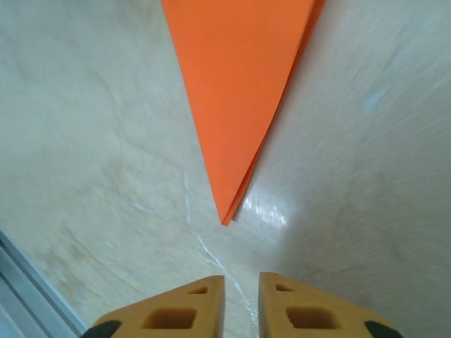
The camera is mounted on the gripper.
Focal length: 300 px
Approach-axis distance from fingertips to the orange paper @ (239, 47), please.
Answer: 1.9 in
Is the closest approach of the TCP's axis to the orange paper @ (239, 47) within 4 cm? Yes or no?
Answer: No
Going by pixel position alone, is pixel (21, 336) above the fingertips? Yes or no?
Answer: No
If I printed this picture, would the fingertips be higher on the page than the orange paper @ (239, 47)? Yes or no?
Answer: No
